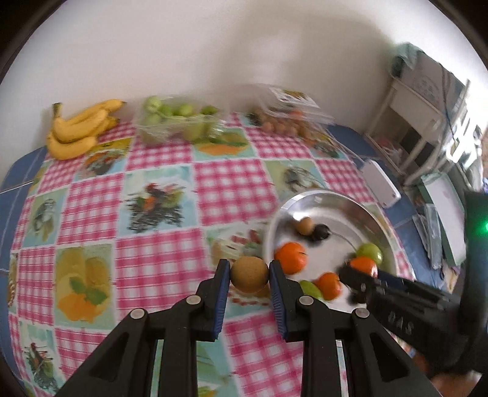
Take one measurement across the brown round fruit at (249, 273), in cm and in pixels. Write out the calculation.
True span ≈ 2.5 cm
Edges: (249, 256), (249, 293)
Span in pixels = 293 - 256 = 37 px
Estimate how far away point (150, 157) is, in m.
0.29
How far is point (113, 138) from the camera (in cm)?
31.5
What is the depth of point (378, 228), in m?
0.27
